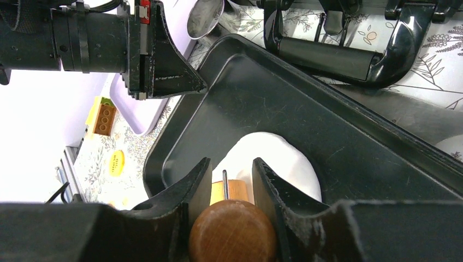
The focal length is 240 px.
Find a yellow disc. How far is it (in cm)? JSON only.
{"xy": [116, 162], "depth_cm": 44.5}
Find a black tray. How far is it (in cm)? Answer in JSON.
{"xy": [375, 164], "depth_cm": 17.6}
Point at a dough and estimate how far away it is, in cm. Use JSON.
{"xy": [262, 144], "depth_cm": 23.1}
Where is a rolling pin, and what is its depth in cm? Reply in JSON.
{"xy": [232, 234], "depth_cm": 7.6}
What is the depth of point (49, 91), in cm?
60.0
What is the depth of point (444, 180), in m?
0.150
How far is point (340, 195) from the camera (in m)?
0.187
